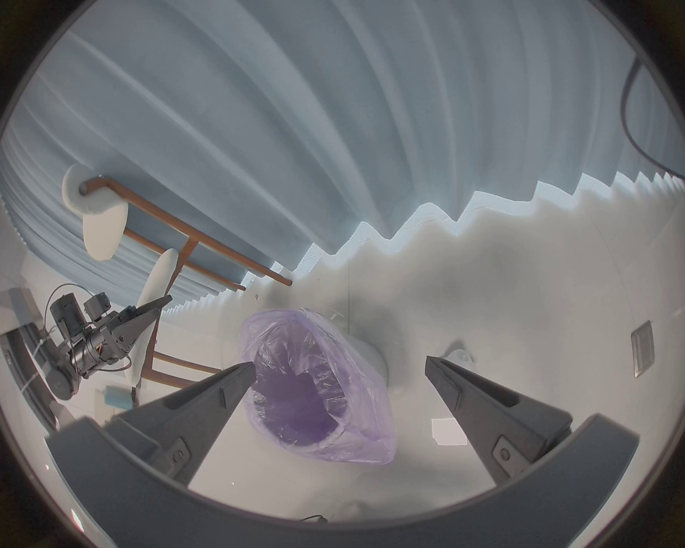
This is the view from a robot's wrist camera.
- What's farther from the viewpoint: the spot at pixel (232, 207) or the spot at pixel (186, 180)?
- The spot at pixel (232, 207)
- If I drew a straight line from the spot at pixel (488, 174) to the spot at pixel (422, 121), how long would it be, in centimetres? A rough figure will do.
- 25 centimetres
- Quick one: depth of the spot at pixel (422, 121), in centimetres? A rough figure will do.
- 29 centimetres
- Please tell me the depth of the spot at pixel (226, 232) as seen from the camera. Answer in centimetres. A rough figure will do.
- 52 centimetres
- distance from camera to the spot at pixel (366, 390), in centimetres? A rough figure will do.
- 22 centimetres
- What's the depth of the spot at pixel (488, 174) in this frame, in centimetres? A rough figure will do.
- 38 centimetres
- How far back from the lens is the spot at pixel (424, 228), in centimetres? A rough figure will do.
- 53 centimetres
